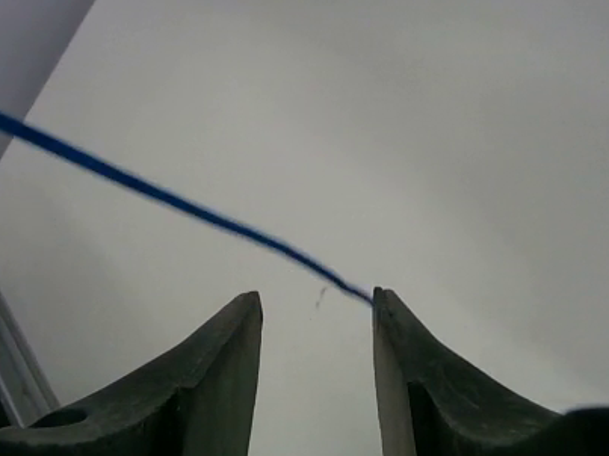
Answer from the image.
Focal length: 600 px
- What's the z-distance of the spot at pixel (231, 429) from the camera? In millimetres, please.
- About 106 millimetres.
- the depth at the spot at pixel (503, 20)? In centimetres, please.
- That's 30.3 centimetres.
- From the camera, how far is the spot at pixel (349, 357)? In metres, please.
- Estimated at 0.299 metres.
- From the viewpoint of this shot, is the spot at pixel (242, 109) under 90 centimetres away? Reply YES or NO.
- YES
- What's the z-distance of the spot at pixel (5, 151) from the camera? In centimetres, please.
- The camera is 68.5 centimetres from the spot at pixel (5, 151).
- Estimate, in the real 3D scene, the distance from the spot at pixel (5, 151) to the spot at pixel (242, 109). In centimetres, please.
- I get 40.3 centimetres.
